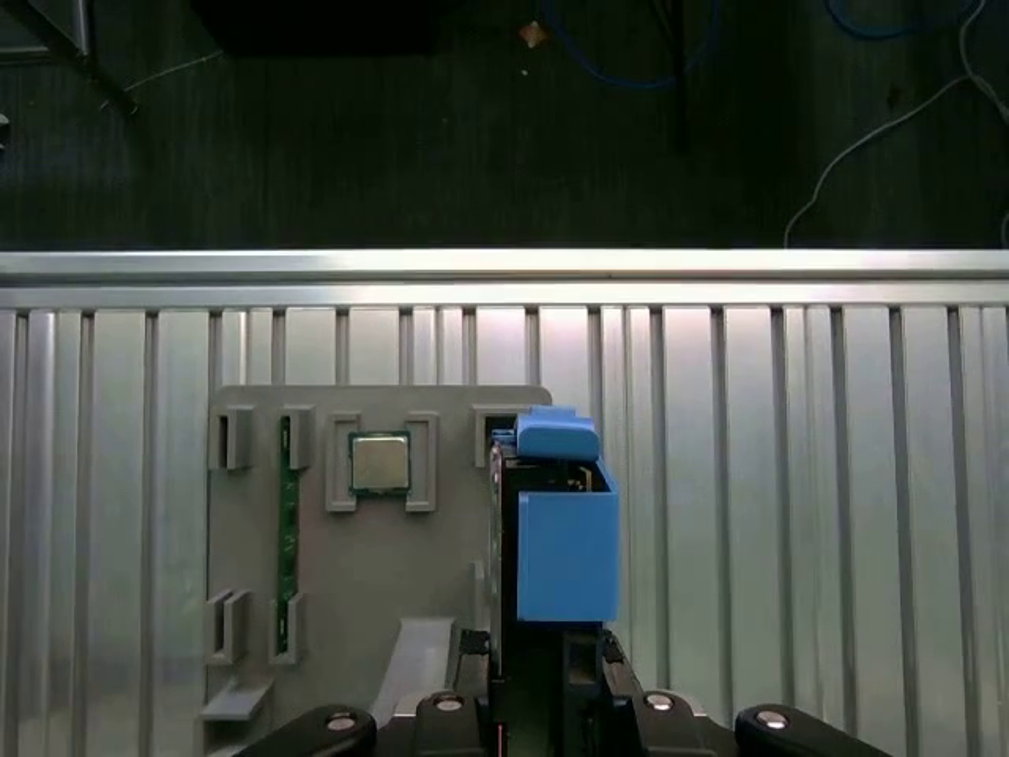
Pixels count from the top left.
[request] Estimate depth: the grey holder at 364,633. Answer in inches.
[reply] Looks like 14.7 in.
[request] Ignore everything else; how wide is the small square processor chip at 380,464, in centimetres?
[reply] roughly 3.2 cm
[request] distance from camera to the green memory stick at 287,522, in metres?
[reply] The depth is 0.359 m.
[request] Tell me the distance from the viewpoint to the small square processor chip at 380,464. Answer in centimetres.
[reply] 36.6 cm or so.
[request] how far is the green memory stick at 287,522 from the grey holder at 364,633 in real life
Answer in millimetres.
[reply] Looks like 83 mm.
